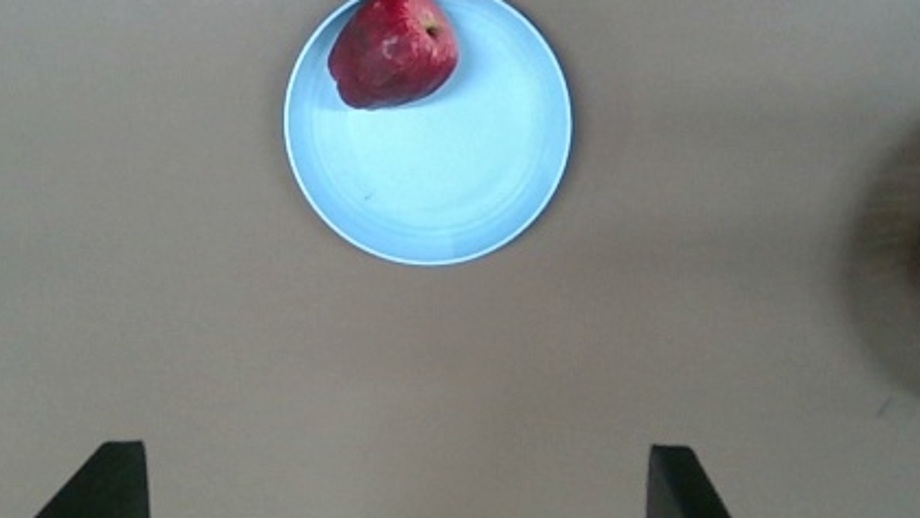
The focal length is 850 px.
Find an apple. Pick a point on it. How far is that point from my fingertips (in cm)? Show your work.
Where the fingertips would meet: pixel (397, 495), depth: about 16.4 cm
Apple: pixel (394, 46), depth: about 51.9 cm
Forward = object depth - fingertip depth = 51.9 - 16.4 = 35.5 cm
Right of the fingertips: about -2.4 cm
Down from the fingertips: about -14.1 cm
Straight-line distance = sqrt(forward^2 + right^2 + down^2) = sqrt(35.5^2 + (-2.4)^2 + (-14.1)^2) = 38.3 cm
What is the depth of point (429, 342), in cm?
63.9
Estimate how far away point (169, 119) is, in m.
0.614
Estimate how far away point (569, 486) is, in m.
0.657
